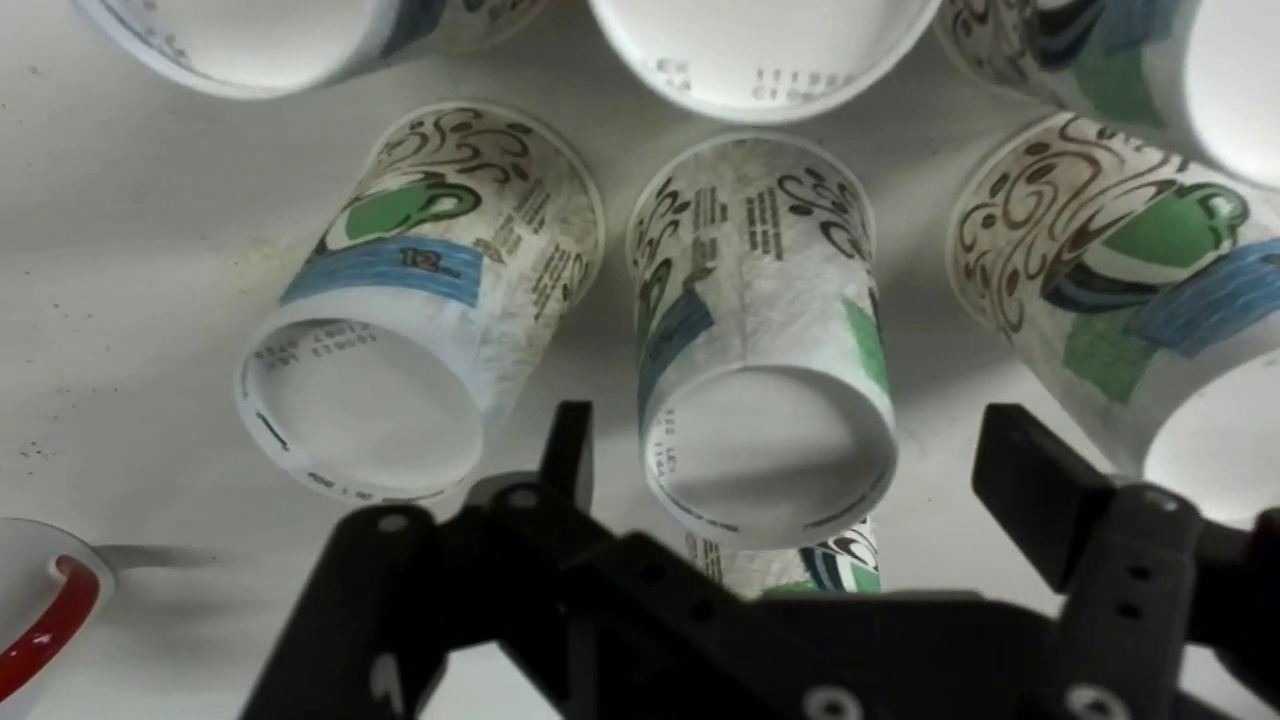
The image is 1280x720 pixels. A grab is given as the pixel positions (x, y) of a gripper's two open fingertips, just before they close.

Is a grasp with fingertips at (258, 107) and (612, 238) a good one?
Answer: No

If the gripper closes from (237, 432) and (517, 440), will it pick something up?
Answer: No

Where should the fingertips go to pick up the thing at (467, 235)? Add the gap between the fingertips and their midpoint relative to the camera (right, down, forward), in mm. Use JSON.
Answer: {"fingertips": [[251, 319], [564, 327]], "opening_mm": 85, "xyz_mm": [-64, -10, 196]}

